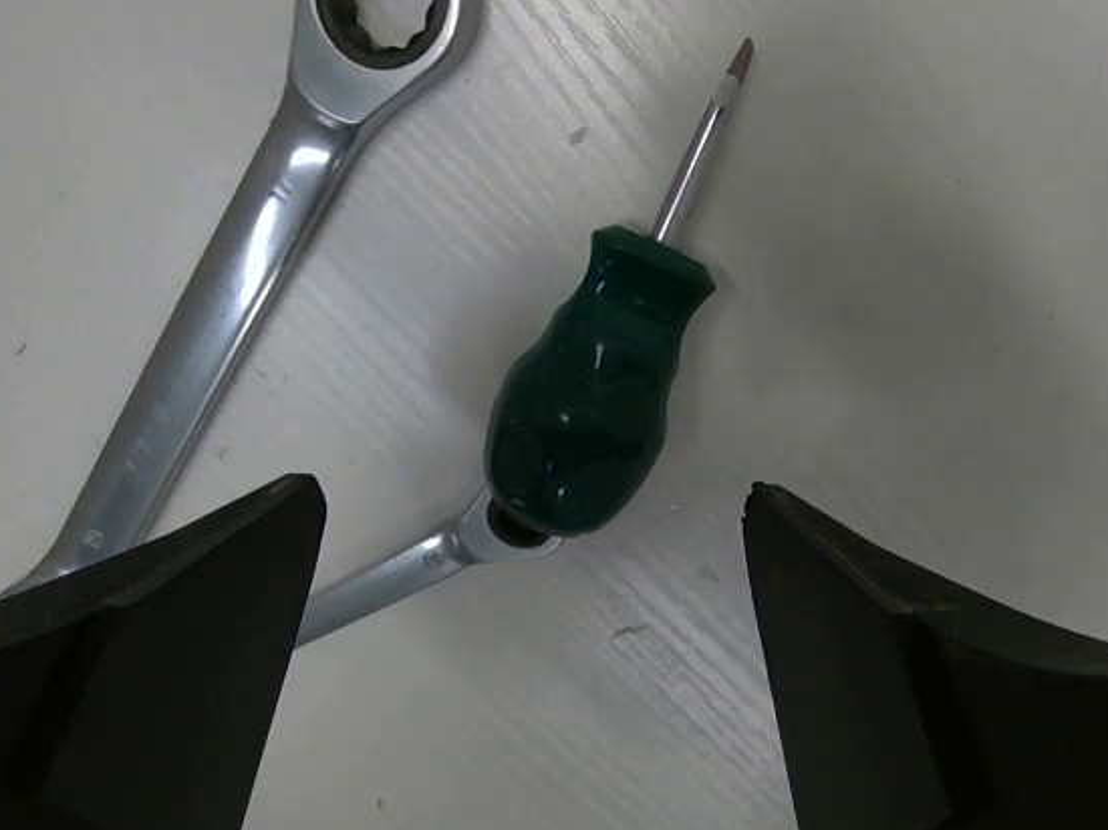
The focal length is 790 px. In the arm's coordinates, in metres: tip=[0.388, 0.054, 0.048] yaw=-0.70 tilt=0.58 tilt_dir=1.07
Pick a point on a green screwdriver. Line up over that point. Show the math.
Green screwdriver: pixel (579, 420)
Spot straight below the gripper: (532, 481)
Gap right in the picture ~ 0.010 m
Gap up in the picture ~ 0.015 m
Picture right, in the arm's axes = (cos(yaw), sin(yaw)) = (cos(-0.70), sin(-0.70)) = (0.765, -0.644)
Picture up, in the arm's axes = (-sin(yaw), cos(yaw)) = (0.644, 0.765)
Move = gap right * picture right + gap up * picture up = 0.010 * (0.765, -0.644) + 0.015 * (0.644, 0.765) = (0.017, 0.005) m
Goal = tip + move = (0.388, 0.054) + (0.017, 0.005) = (0.405, 0.059) m
Length of the move = sqrt(0.017**2 + 0.005**2) = 0.018 m
Already lined up (within 0.02 m)? 0.018 < 0.02, so yes
